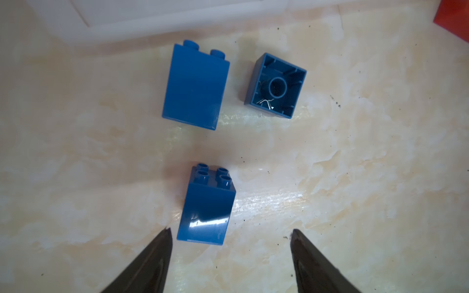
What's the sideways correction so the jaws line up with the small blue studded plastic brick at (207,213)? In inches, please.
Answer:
Roughly 0.6 in to the left for the small blue studded plastic brick at (207,213).
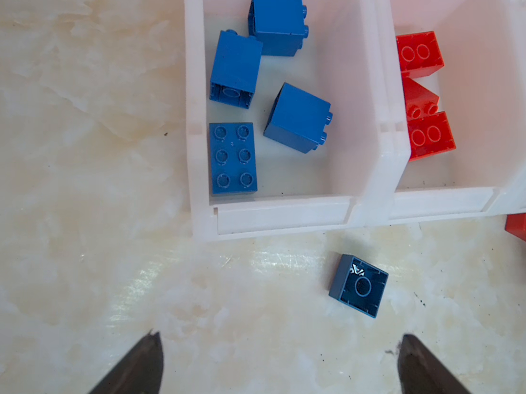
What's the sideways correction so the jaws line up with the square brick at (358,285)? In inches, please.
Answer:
Roughly 2.3 in to the right for the square brick at (358,285).
